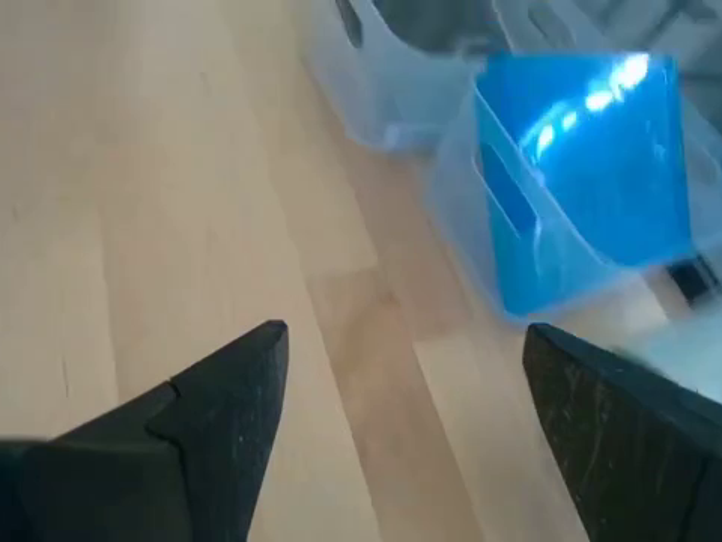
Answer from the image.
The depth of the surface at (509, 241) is 27 cm.
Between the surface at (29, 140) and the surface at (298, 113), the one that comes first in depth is the surface at (29, 140).
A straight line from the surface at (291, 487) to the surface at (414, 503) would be 6 cm long.
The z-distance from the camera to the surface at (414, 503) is 22 cm.
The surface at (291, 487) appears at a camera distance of 20 cm.
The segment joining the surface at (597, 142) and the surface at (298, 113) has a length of 19 cm.
